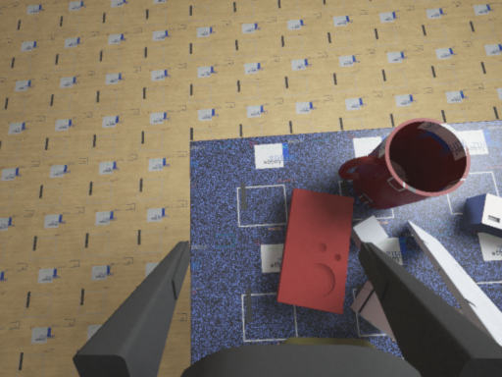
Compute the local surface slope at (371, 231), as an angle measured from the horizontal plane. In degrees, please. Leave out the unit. 0
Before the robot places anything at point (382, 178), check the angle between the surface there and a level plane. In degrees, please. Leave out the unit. 89
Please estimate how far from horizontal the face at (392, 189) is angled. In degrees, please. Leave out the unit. 89
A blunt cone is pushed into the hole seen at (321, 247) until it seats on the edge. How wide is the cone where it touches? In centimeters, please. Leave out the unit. 1.2
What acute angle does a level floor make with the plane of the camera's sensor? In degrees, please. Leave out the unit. 13
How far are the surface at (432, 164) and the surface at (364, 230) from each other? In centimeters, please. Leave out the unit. 11.5
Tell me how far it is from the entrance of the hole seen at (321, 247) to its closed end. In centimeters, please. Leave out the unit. 0.3
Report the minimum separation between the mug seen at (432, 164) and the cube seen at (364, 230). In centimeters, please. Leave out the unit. 1.8
